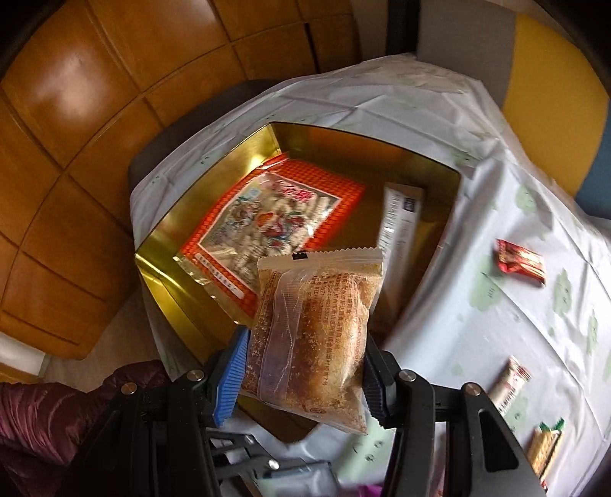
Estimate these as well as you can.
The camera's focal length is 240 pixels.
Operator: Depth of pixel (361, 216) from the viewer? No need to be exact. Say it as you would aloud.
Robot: Twenty-three centimetres.
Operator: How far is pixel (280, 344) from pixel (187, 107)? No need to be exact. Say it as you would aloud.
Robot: Ninety-two centimetres.
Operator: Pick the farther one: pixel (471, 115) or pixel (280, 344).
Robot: Pixel (471, 115).
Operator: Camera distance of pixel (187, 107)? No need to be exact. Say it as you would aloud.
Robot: Sixty-five centimetres.
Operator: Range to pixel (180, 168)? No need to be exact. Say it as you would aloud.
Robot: Forty centimetres.
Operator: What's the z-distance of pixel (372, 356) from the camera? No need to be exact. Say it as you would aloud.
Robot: Nine centimetres.
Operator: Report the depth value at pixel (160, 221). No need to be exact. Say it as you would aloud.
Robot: Twenty-five centimetres.
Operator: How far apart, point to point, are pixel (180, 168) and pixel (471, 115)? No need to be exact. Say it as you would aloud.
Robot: Fifty-nine centimetres.
